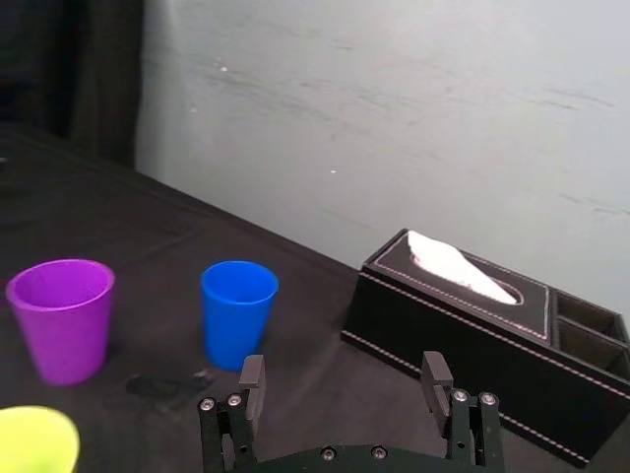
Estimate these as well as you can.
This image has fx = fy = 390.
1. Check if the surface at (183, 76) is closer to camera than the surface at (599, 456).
No.
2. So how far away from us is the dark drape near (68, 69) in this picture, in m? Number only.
0.832
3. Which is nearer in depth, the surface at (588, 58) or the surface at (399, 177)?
surface at (588, 58)
